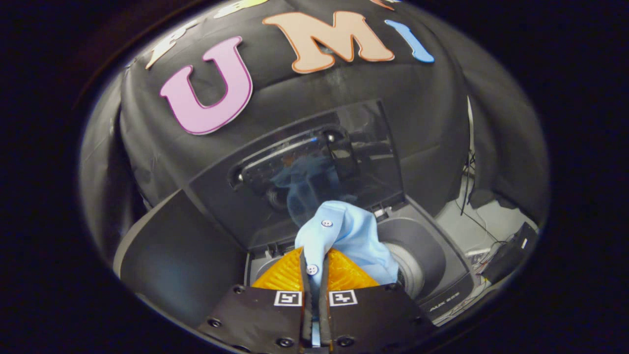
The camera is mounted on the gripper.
Looking through the camera, the point at <436, 142> is about 51.0 cm away.
In this image, the depth of the point at <329, 73> is roughly 35.4 cm.
The camera sees the point at <210, 93> at a depth of 30.9 cm.
Relative to the camera, the point at <323, 100> sits at a depth of 38.7 cm.
